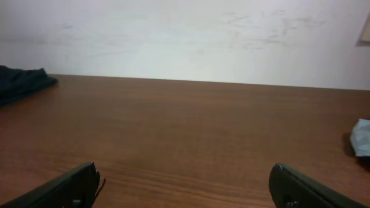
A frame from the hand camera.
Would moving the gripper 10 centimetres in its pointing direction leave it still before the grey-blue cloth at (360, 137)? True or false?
True.

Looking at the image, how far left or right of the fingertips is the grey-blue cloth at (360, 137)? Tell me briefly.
Approximately 31.4 centimetres right.

